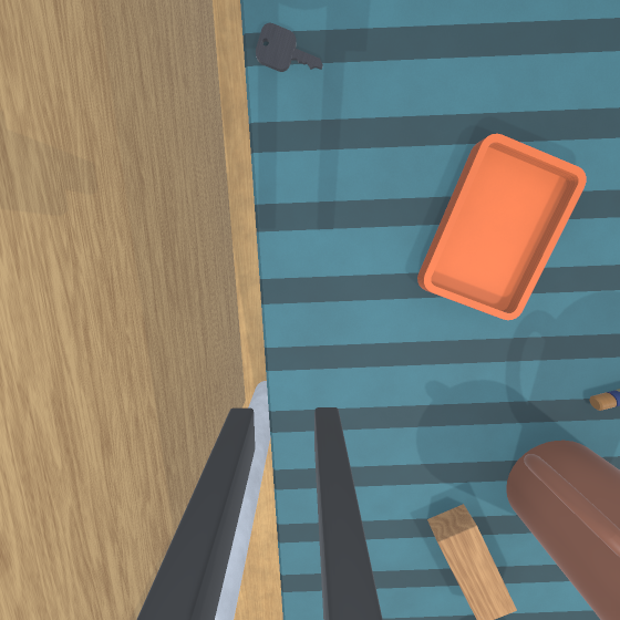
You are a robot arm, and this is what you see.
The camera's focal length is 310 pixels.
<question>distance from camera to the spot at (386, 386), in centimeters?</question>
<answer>The spot at (386, 386) appears at a camera distance of 22.6 centimeters.</answer>
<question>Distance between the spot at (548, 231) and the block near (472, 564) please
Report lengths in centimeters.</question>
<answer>The actual distance between the spot at (548, 231) and the block near (472, 564) is close to 24.0 centimeters.</answer>
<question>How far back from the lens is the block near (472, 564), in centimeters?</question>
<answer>Looking through the camera, the block near (472, 564) is about 23.1 centimeters away.</answer>
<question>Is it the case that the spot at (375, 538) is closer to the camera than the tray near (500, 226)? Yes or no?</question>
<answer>no</answer>
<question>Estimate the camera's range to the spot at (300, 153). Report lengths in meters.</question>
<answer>Looking through the camera, the spot at (300, 153) is about 0.197 meters away.</answer>
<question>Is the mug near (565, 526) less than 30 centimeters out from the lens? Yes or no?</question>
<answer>yes</answer>
